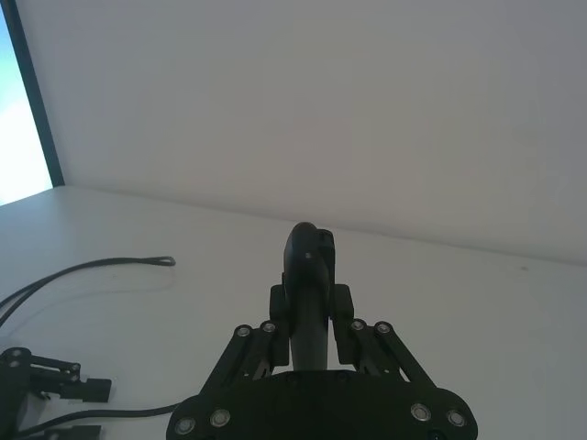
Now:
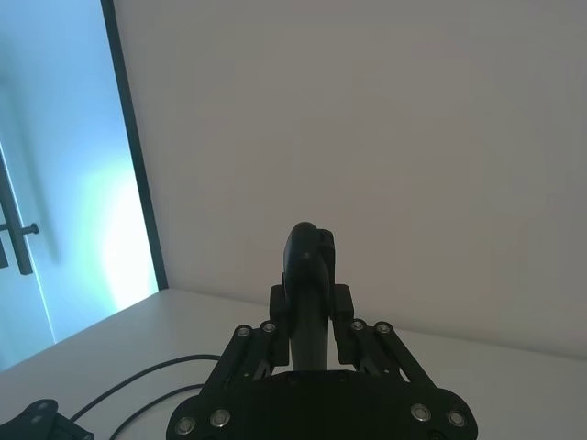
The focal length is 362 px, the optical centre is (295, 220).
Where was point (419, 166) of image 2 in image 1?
[331, 58]
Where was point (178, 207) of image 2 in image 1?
[71, 92]
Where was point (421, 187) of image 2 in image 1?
[331, 81]
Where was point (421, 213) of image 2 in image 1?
[329, 108]
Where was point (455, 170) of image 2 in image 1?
[364, 65]
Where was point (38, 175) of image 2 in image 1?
out of view
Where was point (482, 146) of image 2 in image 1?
[391, 40]
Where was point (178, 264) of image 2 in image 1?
[75, 159]
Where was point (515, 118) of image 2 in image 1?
[423, 13]
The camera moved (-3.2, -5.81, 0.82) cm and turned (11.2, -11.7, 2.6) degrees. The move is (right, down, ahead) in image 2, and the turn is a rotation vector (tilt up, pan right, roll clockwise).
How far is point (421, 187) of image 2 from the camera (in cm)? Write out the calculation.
Match in image 1: (331, 81)
Lens distortion: small
With the camera's turn undone = (331, 81) rotated by (-11.2, 11.7, -2.6) degrees = (400, 151)
Shift in y = 151 - 187 = -36 px
Pixels from centre = 151 - 220 = -69 px
Depth = (focal length * move down - pixels from centre * move ahead) / shift = (362 * (-5.81) - (-69) * 0.82) / (-36) = (-2103.22 - (-56.58)) / (-36) = -2046.64 / (-36) = 56.9 cm
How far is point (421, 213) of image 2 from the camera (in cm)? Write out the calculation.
Match in image 1: (329, 108)
Lens distortion: small
With the camera's turn undone = (329, 108) rotated by (-11.2, 11.7, -2.6) degrees = (400, 176)
Shift in y = 176 - 213 = -37 px
Pixels from centre = 176 - 220 = -44 px
Depth = (focal length * move down - pixels from centre * move ahead) / shift = (362 * (-5.81) - (-44) * 0.82) / (-37) = (-2103.22 - (-36.08)) / (-37) = -2067.14 / (-37) = 55.9 cm
